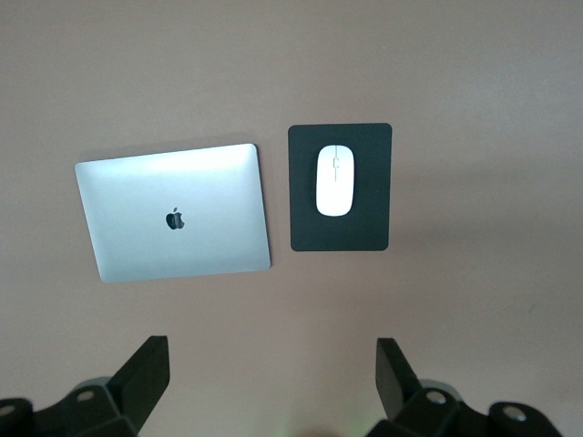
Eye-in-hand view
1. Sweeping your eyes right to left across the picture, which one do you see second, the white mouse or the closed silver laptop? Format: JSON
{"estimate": "the closed silver laptop"}
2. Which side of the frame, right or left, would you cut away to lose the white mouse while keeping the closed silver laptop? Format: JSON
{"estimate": "right"}
